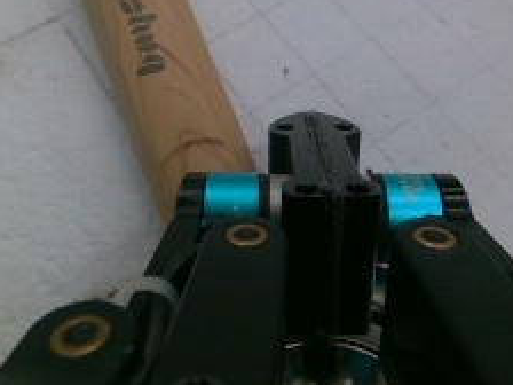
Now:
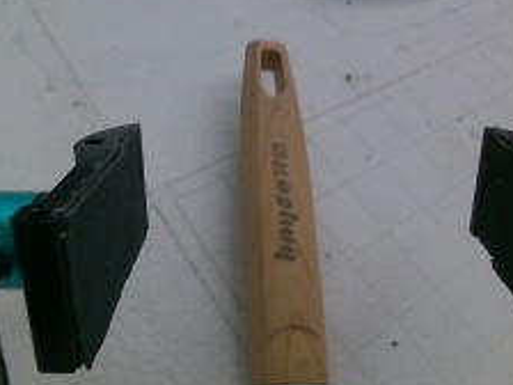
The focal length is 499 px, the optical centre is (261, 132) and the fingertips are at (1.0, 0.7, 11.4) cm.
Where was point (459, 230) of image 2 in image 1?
[474, 29]
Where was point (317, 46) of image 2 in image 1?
out of view
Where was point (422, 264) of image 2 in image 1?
[416, 74]
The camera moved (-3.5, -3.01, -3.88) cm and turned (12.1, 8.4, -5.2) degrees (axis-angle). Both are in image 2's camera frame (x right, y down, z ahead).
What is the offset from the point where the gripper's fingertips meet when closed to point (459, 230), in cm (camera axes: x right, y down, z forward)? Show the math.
Same point in image 1: (474, 29)
Lens distortion: small
With the camera's turn undone = (474, 29) rotated by (-12.1, -8.4, 5.2) degrees = (392, 153)
Shift in y = 153 - 230 = -77 px
Pixels from centre = 153 - 132 = 21 px
Depth = (focal length · move down - pixels from centre · move ahead) / shift = (499 · (-3.01) - 21 · (-3.88)) / (-77) = (-1501.99 - (-81.48)) / (-77) = -1420.51 / (-77) = 18.4 cm
Right of the camera = (x - centre x) · depth / focal length = (459 - 261) · 18.4 / 499 = 7.3 cm
Down from the camera = (y - centre y) · depth / focal length = (230 - 132) · 18.4 / 499 = 3.6 cm
Offset = (right, down, depth) - fingertips = (7.3, 3.6, 18.4) - (1.0, 0.7, 11.4) = (6.3, 2.9, 7.0) cm
Between the fingers? no
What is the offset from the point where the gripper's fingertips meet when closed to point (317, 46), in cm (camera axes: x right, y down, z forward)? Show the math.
Same point in image 1: out of view, so can't triangulate
Estimated depth ≈ 23.7 cm
Right of the camera = (x - centre x) · depth / focal length = (317 - 261) · 23.7 / 499 = 2.7 cm
Down from the camera = (y - centre y) · depth / focal length = (46 - 132) · 23.7 / 499 = -4.1 cm
Offset = (right, down, depth) - fingertips = (2.7, -4.1, 23.7) - (1.0, 0.7, 11.4) = (1.7, -4.8, 12.3) cm
Between the fingers? no
